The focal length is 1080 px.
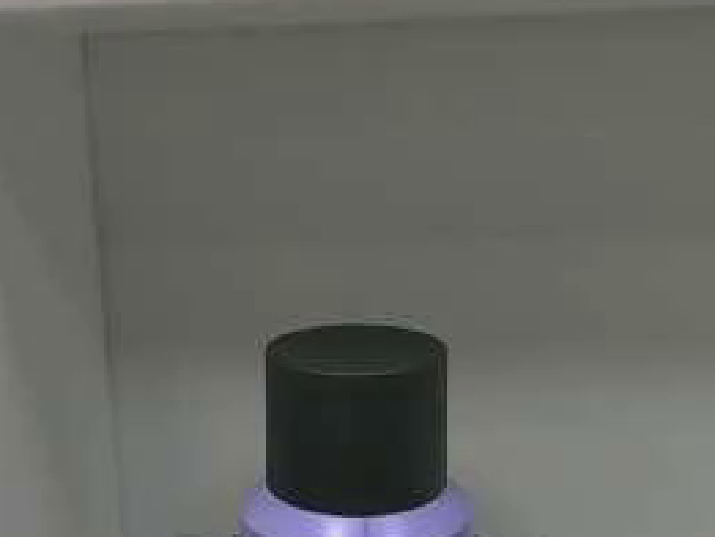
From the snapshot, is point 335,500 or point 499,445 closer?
point 335,500

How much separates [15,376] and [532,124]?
0.12 m

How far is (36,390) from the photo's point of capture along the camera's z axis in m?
0.20

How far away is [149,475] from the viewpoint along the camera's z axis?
263mm

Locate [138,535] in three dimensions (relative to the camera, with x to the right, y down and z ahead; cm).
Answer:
(-5.5, 6.7, 26.7)

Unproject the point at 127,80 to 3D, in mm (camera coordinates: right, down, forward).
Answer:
(-53, -43, 247)

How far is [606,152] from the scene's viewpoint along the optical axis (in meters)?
0.24

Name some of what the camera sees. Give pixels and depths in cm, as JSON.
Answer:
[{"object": "purple black-capped bottle", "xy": [354, 505], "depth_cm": 20.4}]

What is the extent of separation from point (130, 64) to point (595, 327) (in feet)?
0.40

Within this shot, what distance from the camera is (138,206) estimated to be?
25.0cm

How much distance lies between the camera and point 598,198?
0.24 meters

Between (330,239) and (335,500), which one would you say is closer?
(335,500)

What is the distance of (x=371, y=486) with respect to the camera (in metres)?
0.20

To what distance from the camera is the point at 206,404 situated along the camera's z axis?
0.26m

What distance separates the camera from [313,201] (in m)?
0.25

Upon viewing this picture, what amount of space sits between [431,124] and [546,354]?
0.06 metres

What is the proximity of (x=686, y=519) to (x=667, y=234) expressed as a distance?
0.07 meters

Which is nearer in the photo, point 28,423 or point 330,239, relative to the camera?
point 28,423
